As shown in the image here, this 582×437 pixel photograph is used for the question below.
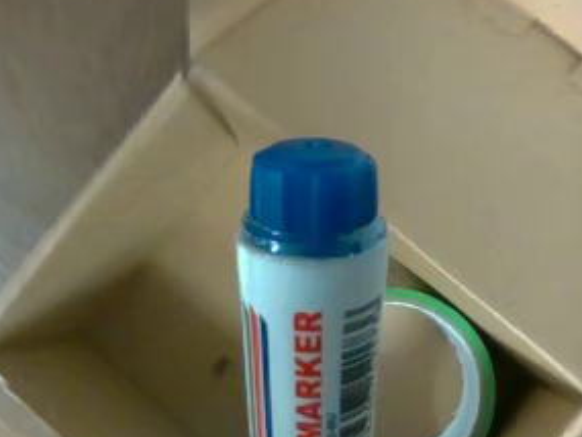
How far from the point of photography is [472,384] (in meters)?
0.290

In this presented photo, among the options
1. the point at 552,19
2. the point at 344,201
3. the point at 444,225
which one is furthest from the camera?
the point at 552,19

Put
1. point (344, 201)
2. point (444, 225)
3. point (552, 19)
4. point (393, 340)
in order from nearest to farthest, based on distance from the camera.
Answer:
point (344, 201)
point (444, 225)
point (552, 19)
point (393, 340)

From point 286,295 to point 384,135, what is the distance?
0.201m

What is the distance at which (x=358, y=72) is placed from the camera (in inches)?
10.64

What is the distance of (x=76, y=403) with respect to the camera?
274 mm

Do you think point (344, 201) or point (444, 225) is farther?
point (444, 225)

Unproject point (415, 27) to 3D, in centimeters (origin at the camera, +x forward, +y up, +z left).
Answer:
(28.8, 8.1, -5.3)

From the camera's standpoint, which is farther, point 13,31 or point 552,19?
point 13,31

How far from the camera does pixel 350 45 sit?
0.903 ft

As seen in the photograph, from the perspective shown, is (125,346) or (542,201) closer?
(542,201)

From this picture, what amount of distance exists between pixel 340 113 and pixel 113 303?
0.544 feet

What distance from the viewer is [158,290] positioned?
346 mm

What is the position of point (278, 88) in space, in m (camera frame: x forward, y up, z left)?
(0.258, 0.049, 0.004)

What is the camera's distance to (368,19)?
0.283 m

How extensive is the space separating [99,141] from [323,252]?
31.9 cm

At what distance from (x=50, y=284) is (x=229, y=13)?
0.425 ft

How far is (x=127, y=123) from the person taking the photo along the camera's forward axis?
36.1 cm

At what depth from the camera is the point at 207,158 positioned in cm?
31.9

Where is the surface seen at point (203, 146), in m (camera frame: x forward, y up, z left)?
(0.306, 0.032, 0.040)

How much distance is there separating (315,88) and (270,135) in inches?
1.07

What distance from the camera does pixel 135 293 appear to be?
0.347 m

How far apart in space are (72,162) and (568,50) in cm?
25.5
